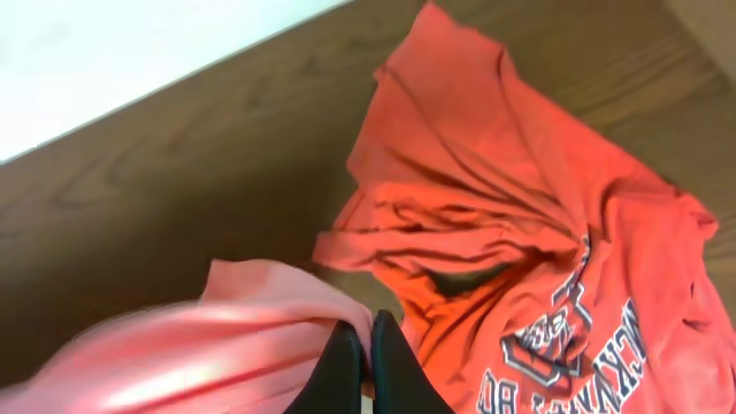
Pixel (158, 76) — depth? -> 54.6 centimeters
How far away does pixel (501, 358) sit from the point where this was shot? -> 39.7 centimeters
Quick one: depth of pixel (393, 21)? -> 53.1 centimeters
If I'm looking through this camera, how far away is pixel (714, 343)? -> 36.7 centimeters
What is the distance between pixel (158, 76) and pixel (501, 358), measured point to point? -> 59.2 centimeters
